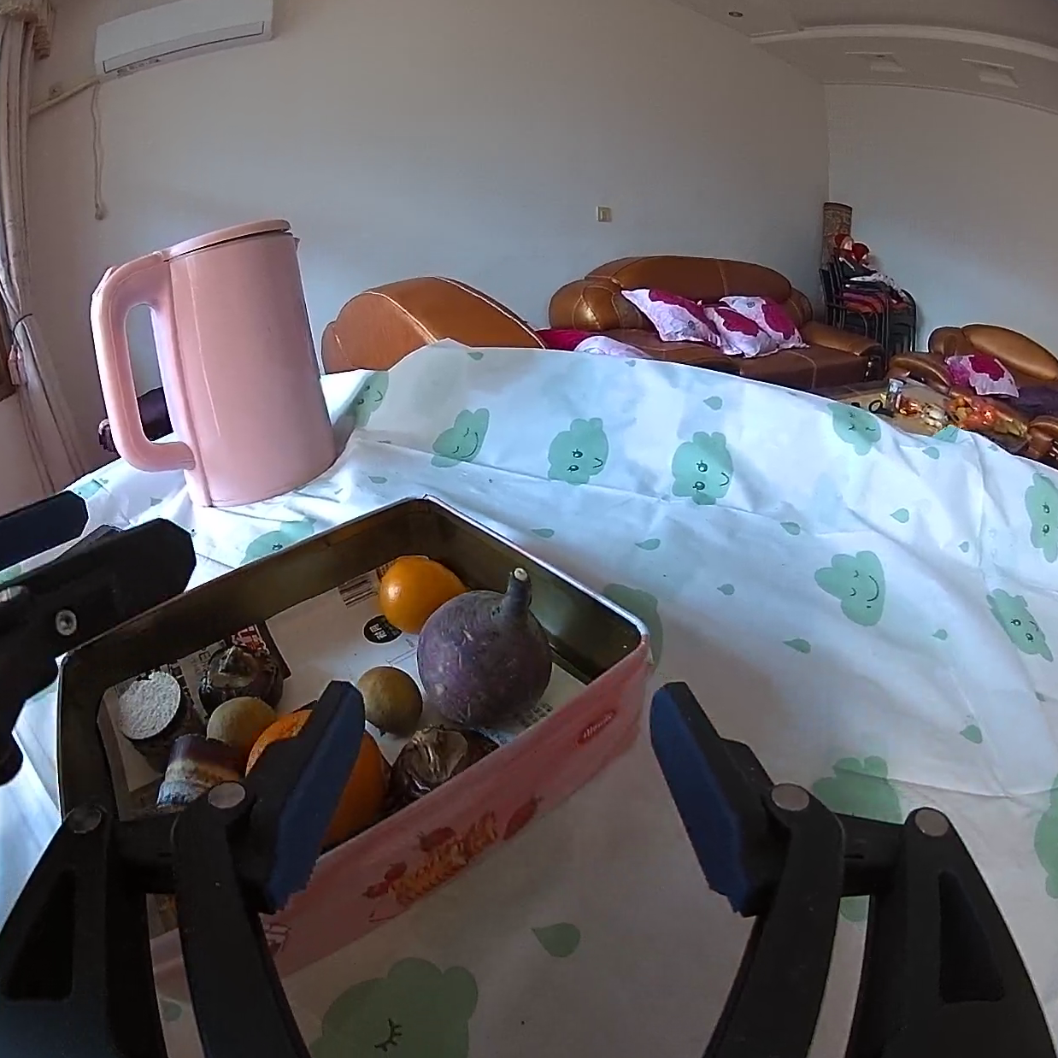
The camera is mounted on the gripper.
- camera range to the white cloth near (918, 688): 180 mm
- far object the orange near (414, 587) vs the purple fruit near (481, 649): the orange
- the purple fruit near (481, 649)_width: 46 mm
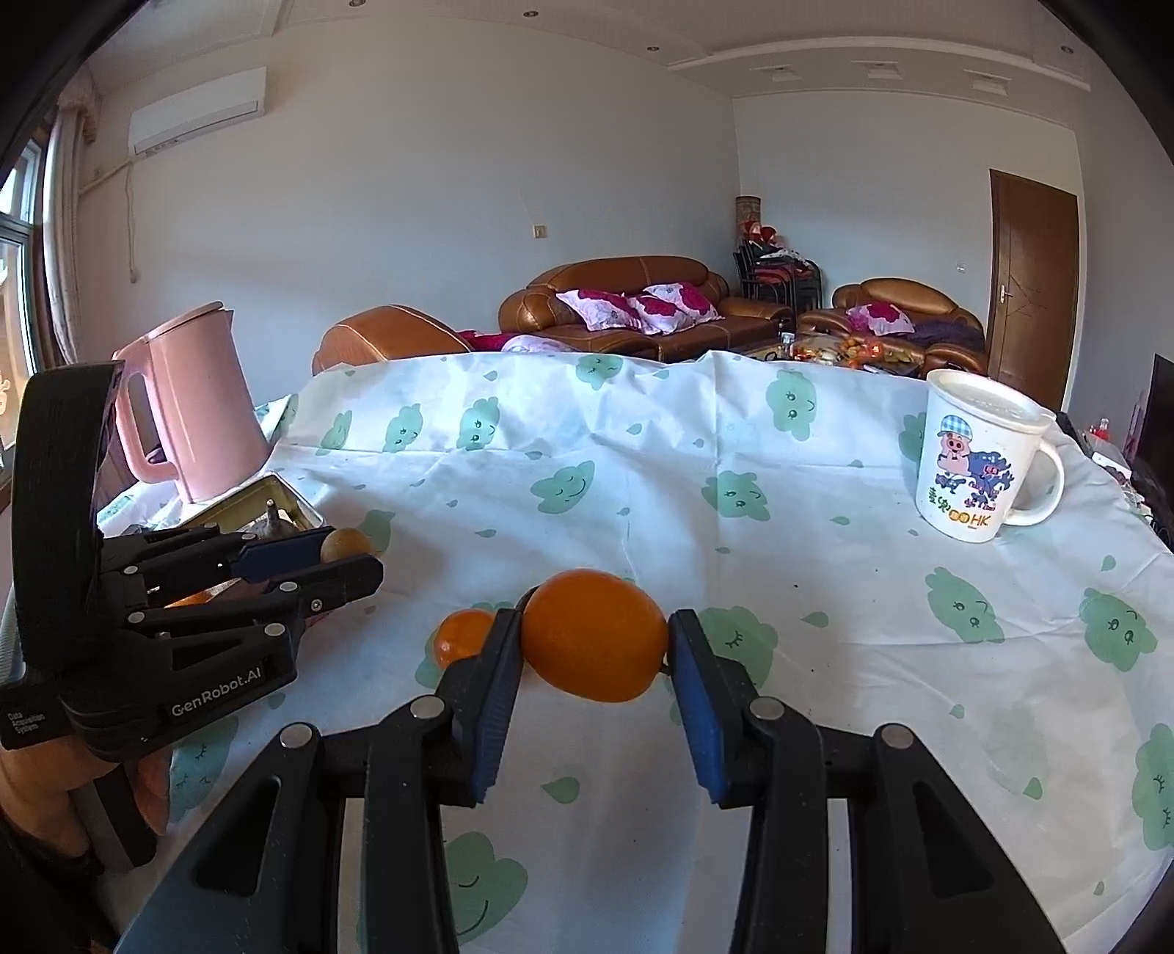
- camera range to the white cloth near (829, 561): 232 mm
- far object the white cartoon mug near (963, 488) vs the large orange near (593, 630): the white cartoon mug
- the large orange near (593, 630)_width: 37 mm
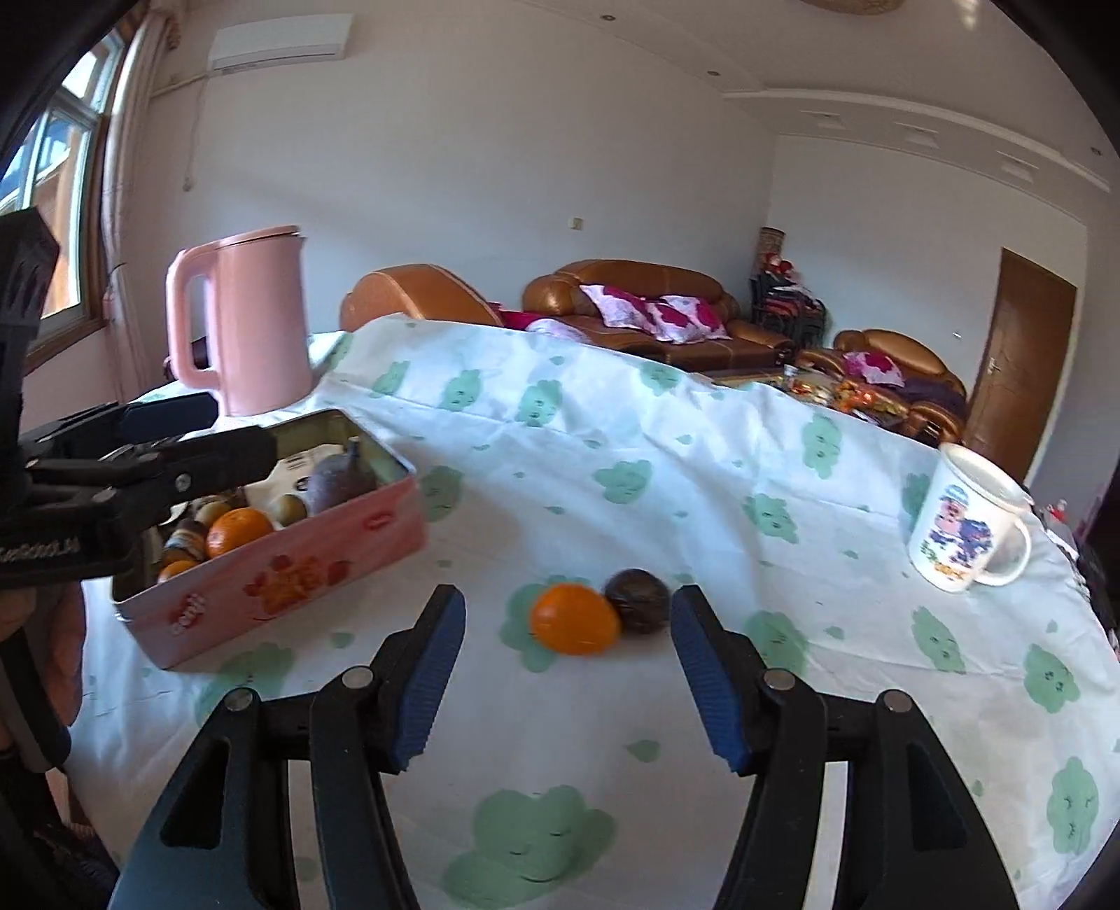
- camera range to the white cloth near (593, 463): 366 mm
